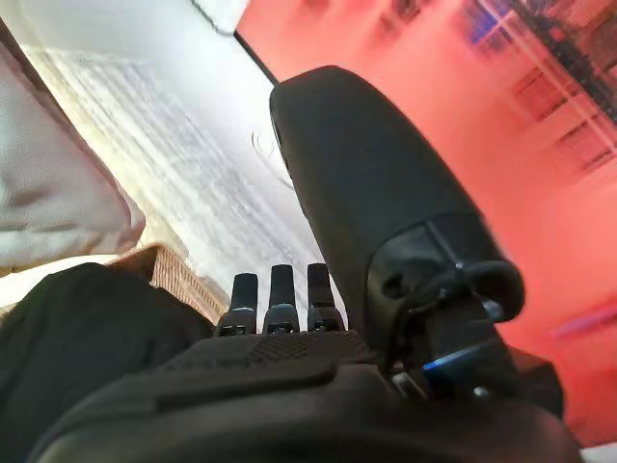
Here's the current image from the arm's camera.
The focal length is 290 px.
distance between pixel x=298, y=64 and pixel x=81, y=160 (millimeters)	2270
3D distance between pixel x=69, y=90 and pixel x=279, y=244 (millimeters)	1040
estimated depth of pixel x=81, y=160 (millimeters)	518
measured depth of pixel x=279, y=244 (millimeters)	1384
estimated depth of pixel x=298, y=64 (millimeters)	2399
nearest to cam (pixel x=28, y=88|pixel x=69, y=90)	pixel x=28, y=88
